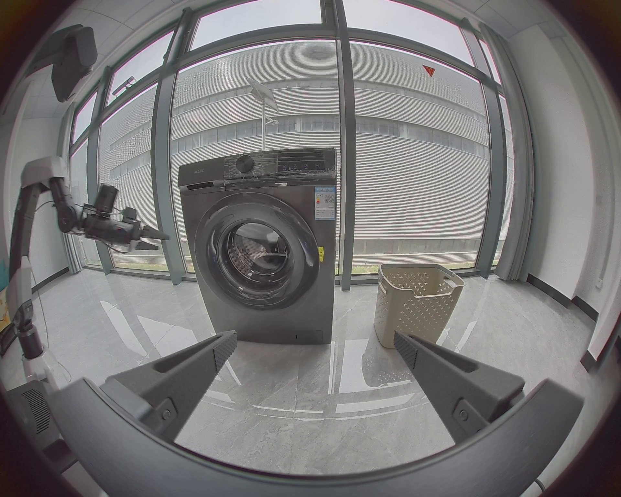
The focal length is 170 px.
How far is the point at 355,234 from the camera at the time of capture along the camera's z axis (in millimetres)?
1184

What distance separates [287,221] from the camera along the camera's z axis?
0.55 m

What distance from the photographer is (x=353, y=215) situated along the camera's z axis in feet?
3.40

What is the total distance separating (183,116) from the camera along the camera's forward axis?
3.053ft

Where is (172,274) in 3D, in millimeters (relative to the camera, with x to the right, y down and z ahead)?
(-1203, 230, 1200)

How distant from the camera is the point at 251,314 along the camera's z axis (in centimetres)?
67.3

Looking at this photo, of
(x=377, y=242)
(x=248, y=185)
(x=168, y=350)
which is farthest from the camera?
(x=377, y=242)

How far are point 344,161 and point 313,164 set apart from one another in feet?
1.89

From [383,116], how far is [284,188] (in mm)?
988

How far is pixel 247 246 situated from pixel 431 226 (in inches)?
52.34

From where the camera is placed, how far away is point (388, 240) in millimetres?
1203

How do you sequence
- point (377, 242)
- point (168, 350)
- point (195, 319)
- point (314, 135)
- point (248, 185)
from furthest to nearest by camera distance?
point (377, 242) → point (314, 135) → point (195, 319) → point (168, 350) → point (248, 185)

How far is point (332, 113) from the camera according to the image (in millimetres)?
957

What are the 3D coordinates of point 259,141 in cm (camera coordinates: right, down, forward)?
(-35.8, -74.3, 102.4)

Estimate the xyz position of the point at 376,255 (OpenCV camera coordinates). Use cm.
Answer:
(49.8, 5.3, 124.1)

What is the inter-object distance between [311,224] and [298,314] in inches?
14.67

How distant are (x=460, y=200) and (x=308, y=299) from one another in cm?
146.0

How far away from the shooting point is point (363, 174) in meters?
1.05

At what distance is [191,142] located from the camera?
1.01 m

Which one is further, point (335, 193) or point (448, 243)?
point (448, 243)

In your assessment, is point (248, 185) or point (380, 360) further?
point (380, 360)

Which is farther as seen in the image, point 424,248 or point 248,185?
point 424,248

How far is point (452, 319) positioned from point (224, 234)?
4.203ft
